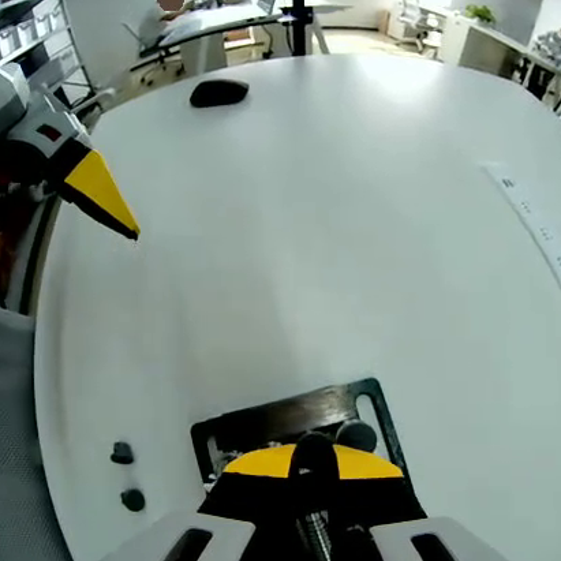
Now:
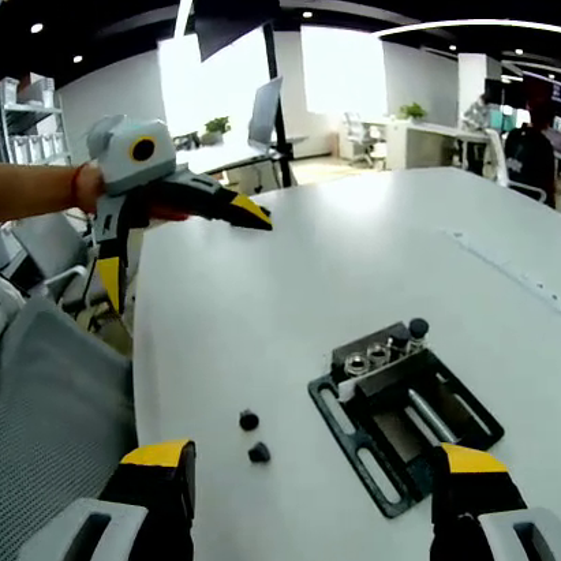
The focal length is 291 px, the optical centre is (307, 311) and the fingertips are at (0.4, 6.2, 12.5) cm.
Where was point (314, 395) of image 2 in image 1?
[196, 439]
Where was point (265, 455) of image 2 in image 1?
[140, 504]
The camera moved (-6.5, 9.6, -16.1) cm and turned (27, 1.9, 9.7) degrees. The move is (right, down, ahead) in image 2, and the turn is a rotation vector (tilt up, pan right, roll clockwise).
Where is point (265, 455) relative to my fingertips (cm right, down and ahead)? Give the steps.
Same point in image 1: (140, 504)
Lens distortion: too large to triangulate
Depth by eye: about 22.1 cm
Right of the camera: about -3.5 cm
Down from the camera: about 12.0 cm
Offset = (right, down, depth) - fingertips = (-3.5, 12.0, 22.1) - (0.4, 6.2, 12.5) = (-3.9, 5.8, 9.6) cm
Is that point where the fingertips would close? no
